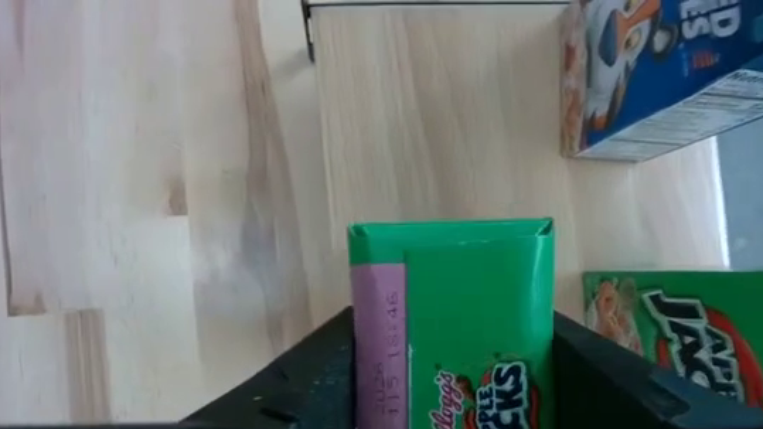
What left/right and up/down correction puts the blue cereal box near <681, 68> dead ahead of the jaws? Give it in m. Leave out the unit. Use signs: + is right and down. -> [0.073, -0.060]
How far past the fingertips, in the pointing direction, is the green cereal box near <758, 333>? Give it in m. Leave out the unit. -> 0.017
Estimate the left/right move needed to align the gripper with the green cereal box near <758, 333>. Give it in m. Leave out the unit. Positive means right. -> 0.087
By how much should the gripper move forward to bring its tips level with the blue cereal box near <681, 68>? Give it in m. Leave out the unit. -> 0.059
